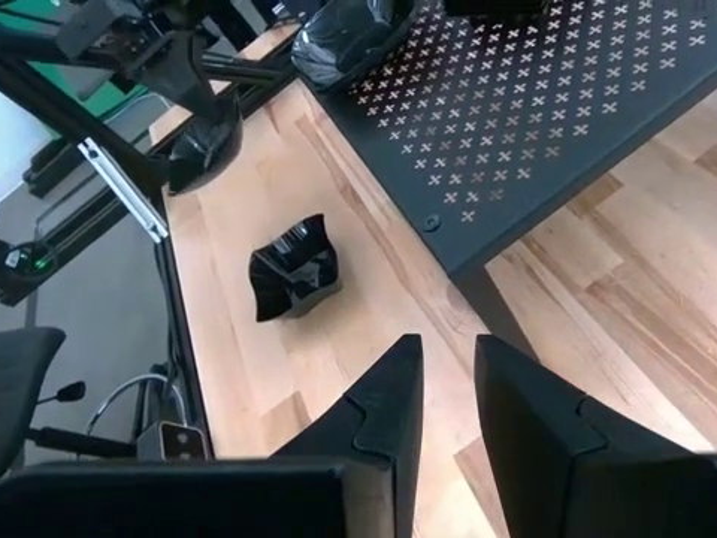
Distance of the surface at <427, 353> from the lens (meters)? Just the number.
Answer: 0.370
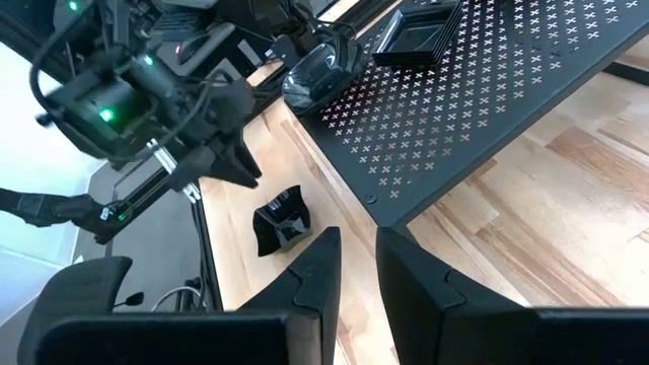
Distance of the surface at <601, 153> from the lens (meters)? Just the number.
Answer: 0.327
